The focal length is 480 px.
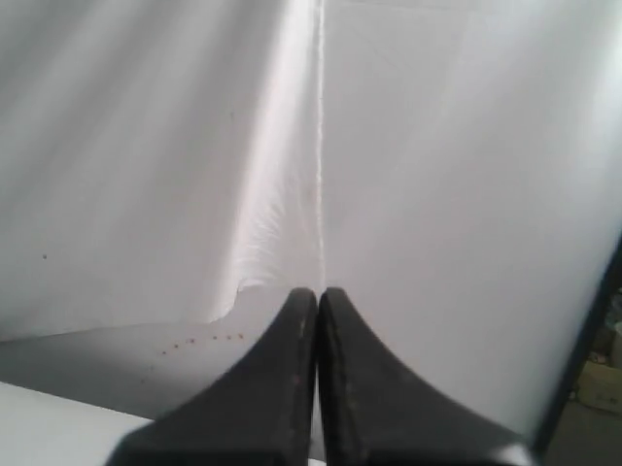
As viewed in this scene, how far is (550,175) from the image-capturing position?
643mm

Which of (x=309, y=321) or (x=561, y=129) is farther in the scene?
(x=561, y=129)

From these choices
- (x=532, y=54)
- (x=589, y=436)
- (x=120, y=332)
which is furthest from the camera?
(x=589, y=436)

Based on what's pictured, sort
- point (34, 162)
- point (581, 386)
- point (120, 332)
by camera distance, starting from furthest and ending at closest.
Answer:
point (581, 386)
point (120, 332)
point (34, 162)

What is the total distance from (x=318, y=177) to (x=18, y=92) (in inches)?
18.14

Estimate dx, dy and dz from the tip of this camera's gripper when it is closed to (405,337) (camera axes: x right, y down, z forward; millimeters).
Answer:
(143, 155, 611)

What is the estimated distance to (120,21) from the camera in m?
0.683

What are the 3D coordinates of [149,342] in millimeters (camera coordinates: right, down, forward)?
(-267, 213, 797)

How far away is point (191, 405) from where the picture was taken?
66 mm

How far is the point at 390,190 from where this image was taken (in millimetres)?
677

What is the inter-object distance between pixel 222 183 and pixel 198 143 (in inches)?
2.66

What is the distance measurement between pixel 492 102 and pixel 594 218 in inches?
8.30

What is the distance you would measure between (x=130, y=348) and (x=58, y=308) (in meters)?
0.135

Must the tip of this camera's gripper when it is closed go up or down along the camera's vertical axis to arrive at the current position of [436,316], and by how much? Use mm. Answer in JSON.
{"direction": "down", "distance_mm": 121}

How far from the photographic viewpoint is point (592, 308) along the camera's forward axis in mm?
683

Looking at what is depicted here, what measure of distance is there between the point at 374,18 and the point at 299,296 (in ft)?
1.940

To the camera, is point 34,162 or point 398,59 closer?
point 398,59

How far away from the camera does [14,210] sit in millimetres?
762

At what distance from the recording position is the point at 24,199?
0.757m

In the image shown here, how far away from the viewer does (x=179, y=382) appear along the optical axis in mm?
808

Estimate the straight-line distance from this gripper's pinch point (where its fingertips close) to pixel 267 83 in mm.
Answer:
570

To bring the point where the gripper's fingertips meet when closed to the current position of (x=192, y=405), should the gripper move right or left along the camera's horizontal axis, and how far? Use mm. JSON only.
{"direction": "left", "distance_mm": 18}

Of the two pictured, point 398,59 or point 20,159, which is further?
point 20,159

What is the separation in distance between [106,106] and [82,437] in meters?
0.474

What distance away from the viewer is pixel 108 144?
723mm

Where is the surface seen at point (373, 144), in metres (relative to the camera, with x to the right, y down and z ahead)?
(0.087, -0.096, 0.664)

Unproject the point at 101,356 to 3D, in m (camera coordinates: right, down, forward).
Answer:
(-0.352, 0.242, 0.814)
